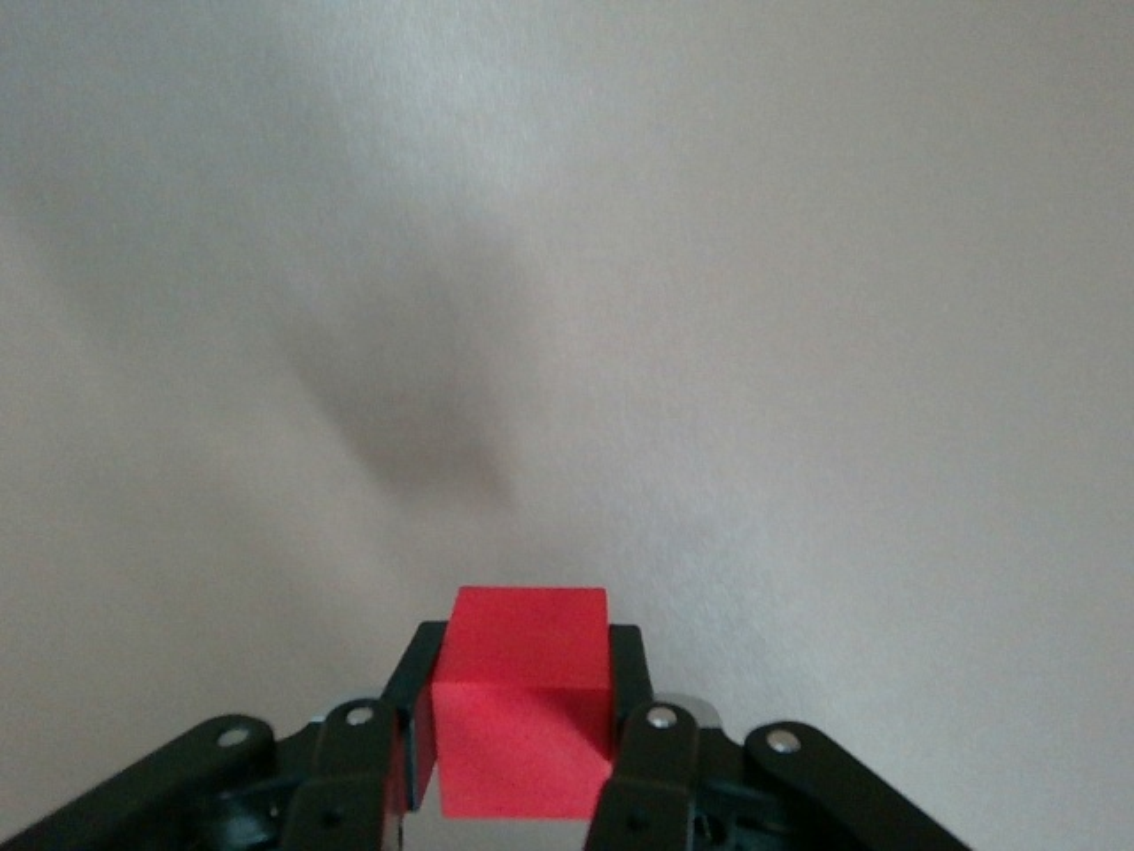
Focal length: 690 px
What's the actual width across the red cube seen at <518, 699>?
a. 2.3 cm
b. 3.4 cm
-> b
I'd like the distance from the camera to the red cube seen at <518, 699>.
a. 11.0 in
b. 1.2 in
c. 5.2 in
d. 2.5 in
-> c
